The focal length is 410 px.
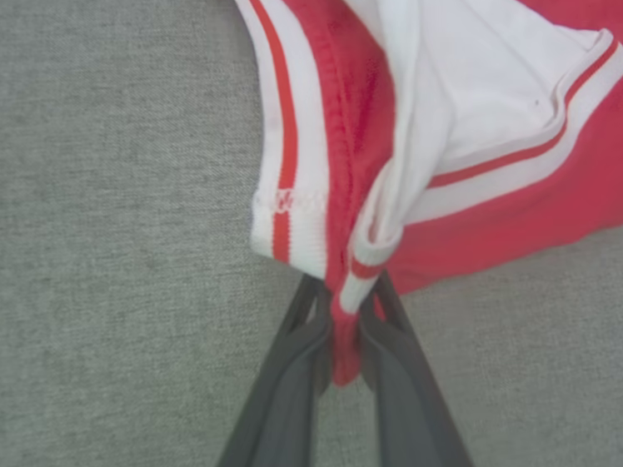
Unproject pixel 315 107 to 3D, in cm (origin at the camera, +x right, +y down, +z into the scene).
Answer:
(0.1, -3.7, 12.1)

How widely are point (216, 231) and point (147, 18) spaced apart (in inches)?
3.81

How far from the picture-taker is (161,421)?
0.13m

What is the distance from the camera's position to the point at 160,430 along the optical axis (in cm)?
13.2

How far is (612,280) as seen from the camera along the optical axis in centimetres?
14.8

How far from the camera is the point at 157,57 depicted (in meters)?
0.17

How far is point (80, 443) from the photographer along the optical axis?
0.13 m

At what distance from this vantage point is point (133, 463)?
13.0 centimetres

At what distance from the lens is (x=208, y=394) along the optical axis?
0.13 meters

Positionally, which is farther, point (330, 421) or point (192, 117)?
point (192, 117)

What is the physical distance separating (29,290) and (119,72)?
8.5 cm

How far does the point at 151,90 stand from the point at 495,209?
0.439ft

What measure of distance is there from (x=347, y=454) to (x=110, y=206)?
0.12 metres

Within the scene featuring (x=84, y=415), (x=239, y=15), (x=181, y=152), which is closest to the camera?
(x=84, y=415)

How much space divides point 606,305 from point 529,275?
0.04 m

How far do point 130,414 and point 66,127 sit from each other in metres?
0.10

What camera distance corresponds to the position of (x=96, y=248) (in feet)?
0.47

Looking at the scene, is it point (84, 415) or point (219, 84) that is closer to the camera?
point (84, 415)

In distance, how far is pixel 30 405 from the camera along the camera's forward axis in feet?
0.43

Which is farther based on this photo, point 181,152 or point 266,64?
point 181,152

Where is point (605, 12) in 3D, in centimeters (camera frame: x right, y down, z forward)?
(13.9, -10.6, 17.6)

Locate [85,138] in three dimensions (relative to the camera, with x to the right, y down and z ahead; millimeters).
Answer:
(-79, -34, 154)

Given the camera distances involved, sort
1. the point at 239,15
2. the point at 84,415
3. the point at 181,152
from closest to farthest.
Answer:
the point at 84,415 < the point at 181,152 < the point at 239,15
